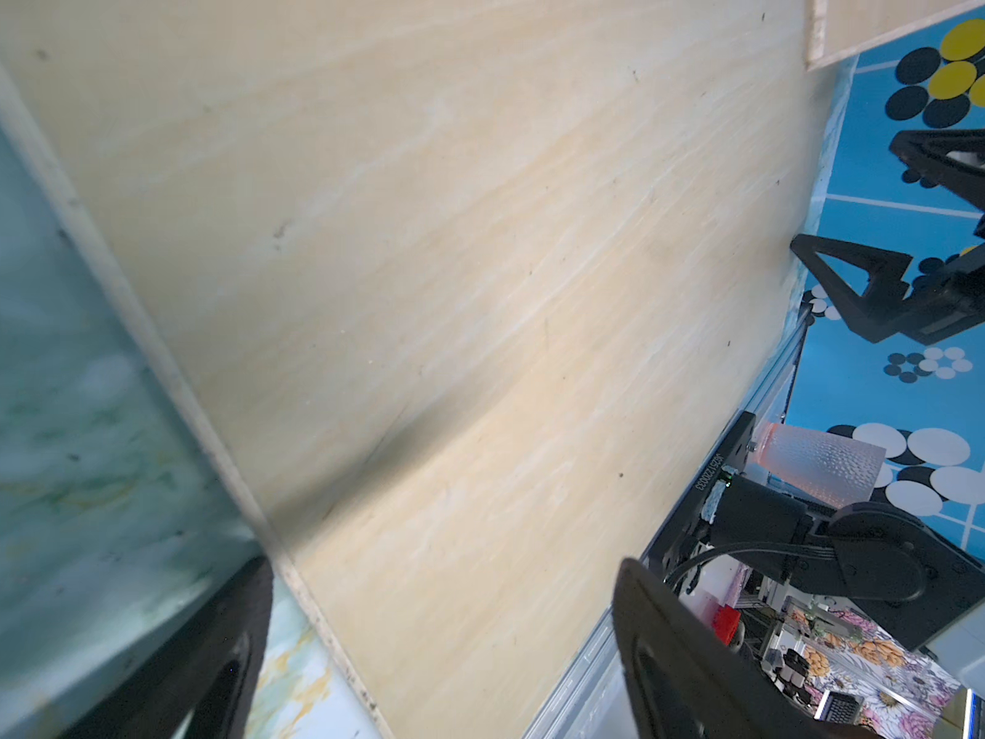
Please report the distance between the fingertips and the plywood board at (433, 226). In cm, please.

Approximately 7.7 cm.

